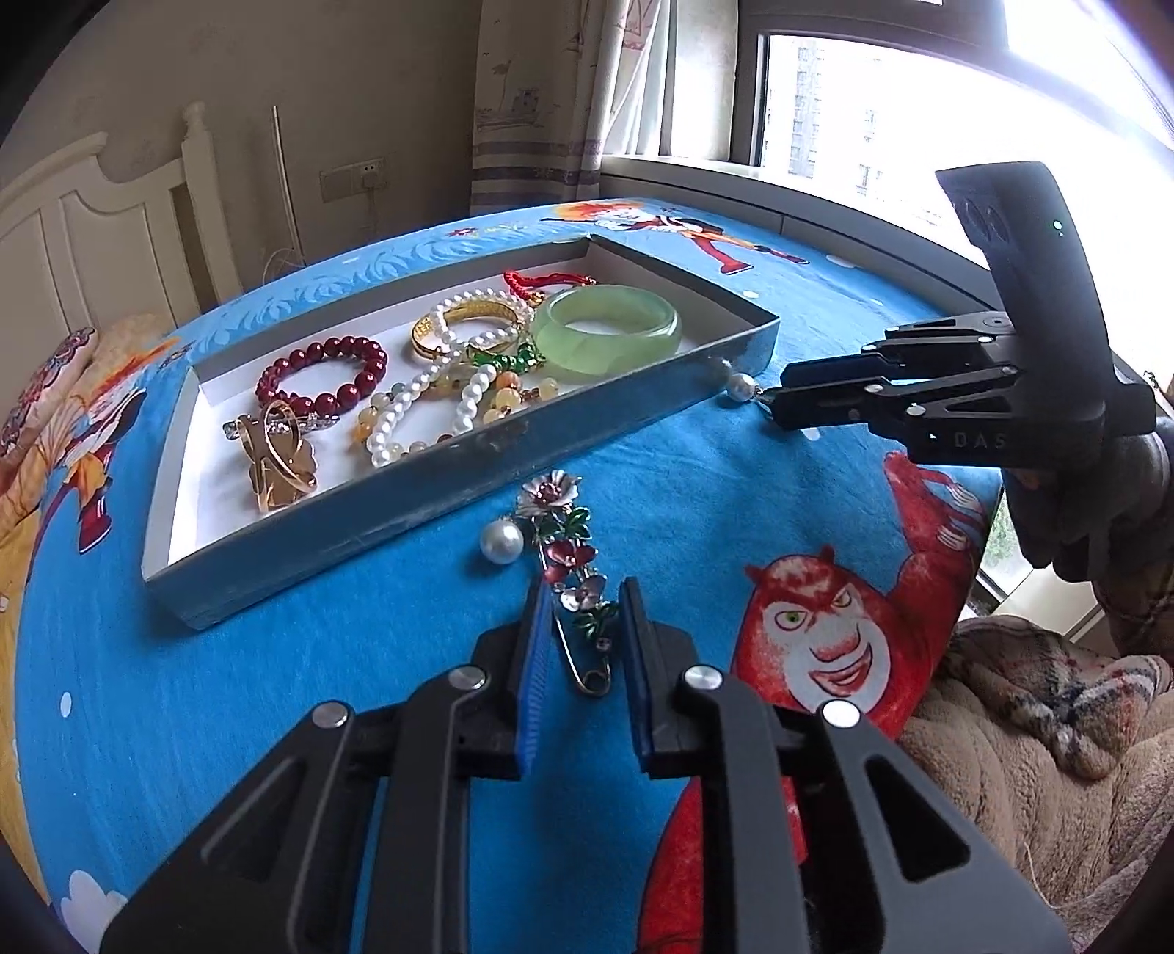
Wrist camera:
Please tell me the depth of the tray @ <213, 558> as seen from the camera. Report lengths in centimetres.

10.3

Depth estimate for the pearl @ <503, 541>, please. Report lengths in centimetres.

13.7

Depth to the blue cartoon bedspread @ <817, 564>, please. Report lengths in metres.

0.141

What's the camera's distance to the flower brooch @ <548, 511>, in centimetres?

14.7

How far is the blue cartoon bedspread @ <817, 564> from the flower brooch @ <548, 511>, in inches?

3.7

